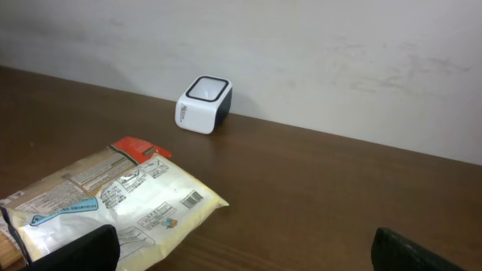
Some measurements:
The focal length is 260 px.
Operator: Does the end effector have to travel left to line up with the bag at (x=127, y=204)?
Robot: Yes.
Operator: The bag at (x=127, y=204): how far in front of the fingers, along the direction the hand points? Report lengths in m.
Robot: Roughly 0.159m.
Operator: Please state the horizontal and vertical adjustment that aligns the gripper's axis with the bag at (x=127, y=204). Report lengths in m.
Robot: Left 0.130m, down 0.108m.
